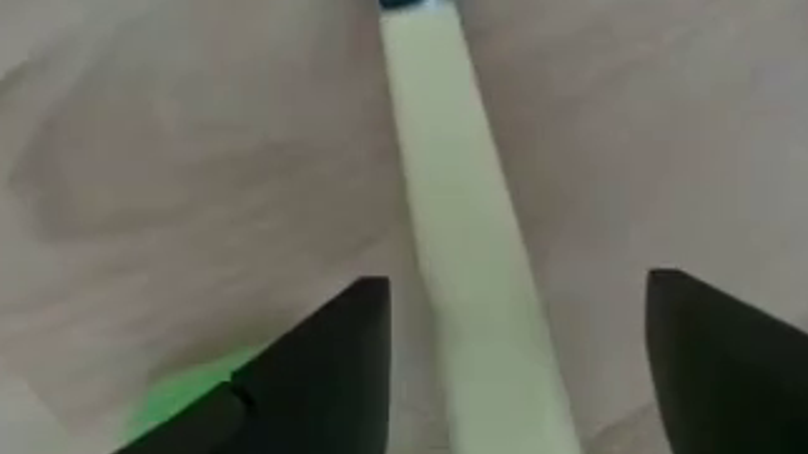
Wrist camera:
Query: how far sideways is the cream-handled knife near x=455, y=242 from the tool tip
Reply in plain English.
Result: The sideways correction needed to align the end effector with the cream-handled knife near x=455, y=242 is 0.008 metres left.
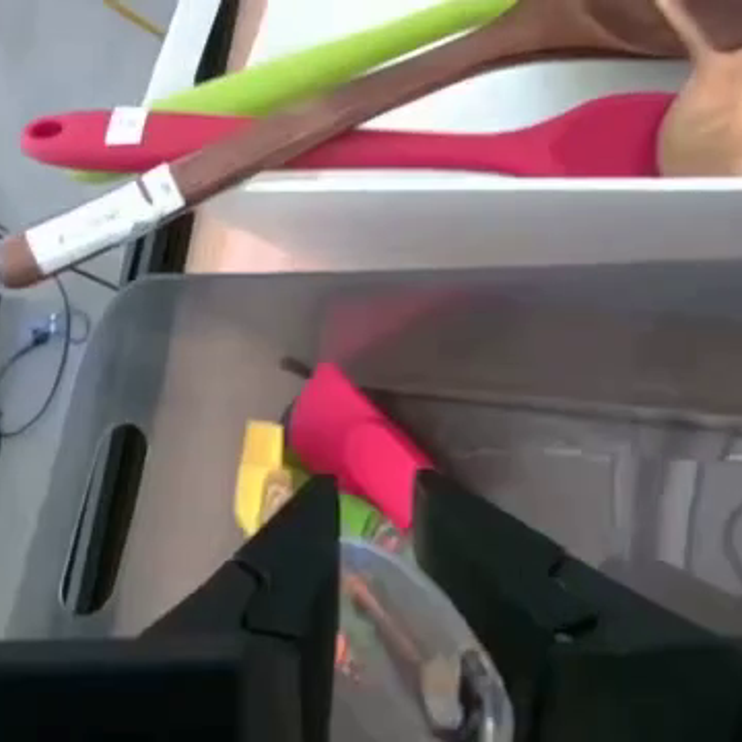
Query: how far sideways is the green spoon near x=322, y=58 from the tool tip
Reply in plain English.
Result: The sideways correction needed to align the end effector with the green spoon near x=322, y=58 is 0.007 metres left.
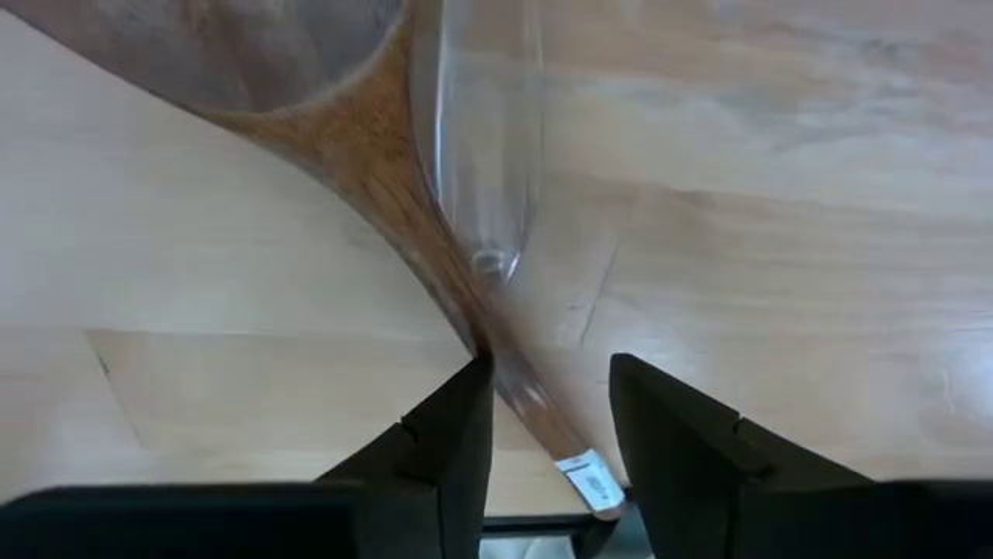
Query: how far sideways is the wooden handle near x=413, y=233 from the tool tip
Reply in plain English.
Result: The sideways correction needed to align the end effector with the wooden handle near x=413, y=233 is 0.028 metres left.
